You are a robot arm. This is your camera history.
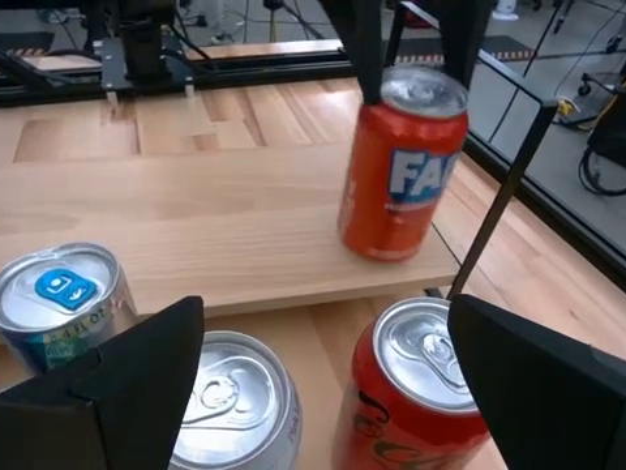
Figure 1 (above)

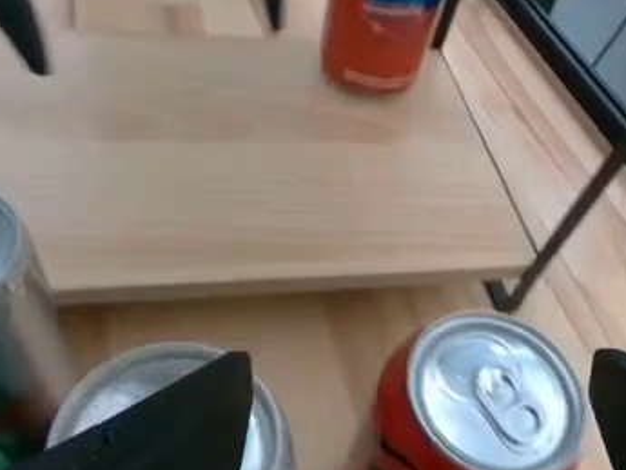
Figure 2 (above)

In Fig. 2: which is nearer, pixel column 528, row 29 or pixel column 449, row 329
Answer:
pixel column 449, row 329
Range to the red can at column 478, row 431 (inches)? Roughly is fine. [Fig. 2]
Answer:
6
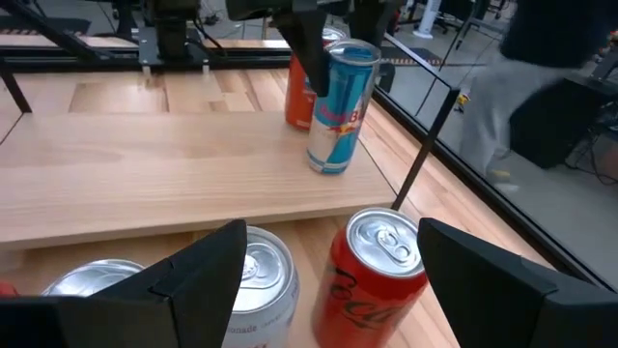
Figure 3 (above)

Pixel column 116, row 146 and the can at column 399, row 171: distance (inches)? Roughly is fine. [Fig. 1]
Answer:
15
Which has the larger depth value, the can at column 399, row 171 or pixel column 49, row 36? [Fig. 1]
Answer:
pixel column 49, row 36
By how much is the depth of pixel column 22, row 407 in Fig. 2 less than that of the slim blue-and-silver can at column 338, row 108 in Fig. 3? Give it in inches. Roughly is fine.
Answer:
5
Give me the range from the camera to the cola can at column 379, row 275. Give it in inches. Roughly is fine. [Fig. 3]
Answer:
7
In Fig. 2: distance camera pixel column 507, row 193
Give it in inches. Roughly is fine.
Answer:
13
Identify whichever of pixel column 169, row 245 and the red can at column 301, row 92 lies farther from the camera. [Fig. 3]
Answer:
red can at column 301, row 92
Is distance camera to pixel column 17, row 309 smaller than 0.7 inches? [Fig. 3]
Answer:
no
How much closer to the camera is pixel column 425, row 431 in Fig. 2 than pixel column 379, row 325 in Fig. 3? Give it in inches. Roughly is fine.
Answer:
2
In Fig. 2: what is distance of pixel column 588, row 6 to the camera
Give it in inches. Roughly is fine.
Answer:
95
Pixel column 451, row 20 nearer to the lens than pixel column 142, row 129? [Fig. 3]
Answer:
no
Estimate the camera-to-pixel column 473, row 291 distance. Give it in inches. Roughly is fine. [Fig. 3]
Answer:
3
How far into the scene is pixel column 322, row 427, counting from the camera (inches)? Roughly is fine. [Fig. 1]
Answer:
10
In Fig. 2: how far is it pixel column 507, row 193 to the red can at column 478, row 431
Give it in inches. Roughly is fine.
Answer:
8
